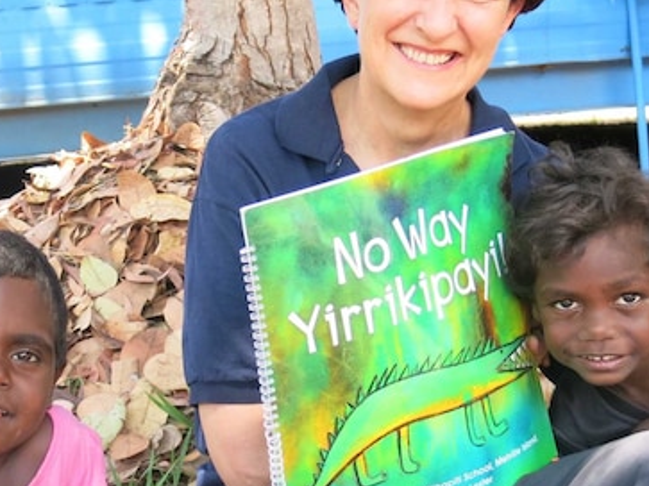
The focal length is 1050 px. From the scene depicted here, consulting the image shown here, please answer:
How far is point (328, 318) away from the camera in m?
1.58

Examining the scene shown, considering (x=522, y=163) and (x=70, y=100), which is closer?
(x=522, y=163)

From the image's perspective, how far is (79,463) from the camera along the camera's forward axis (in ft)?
5.83

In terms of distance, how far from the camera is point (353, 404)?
159 cm

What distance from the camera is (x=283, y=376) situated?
155 cm

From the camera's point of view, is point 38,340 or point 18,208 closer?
point 38,340

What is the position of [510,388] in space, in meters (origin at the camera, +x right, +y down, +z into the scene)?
(0.30, 0.24, 1.73)

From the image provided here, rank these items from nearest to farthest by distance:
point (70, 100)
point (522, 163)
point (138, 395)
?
point (522, 163) → point (138, 395) → point (70, 100)

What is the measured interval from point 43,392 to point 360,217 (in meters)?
0.58

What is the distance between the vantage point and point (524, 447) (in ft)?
5.70

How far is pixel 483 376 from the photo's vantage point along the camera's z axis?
1703mm

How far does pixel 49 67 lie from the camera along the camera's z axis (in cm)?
474

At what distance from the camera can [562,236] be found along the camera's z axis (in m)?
1.73

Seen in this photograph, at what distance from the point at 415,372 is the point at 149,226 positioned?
1711mm

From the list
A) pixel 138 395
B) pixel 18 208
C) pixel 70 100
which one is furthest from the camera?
pixel 70 100

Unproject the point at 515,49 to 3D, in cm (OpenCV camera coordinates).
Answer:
(89, -91, 488)

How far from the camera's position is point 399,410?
1623mm

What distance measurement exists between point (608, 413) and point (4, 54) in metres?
3.63

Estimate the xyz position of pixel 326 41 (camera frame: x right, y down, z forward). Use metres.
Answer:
(0.01, -0.94, 4.84)

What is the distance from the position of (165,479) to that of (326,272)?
1.16 m

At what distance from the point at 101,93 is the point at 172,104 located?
4.96 feet

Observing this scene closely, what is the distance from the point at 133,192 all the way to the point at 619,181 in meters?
1.79
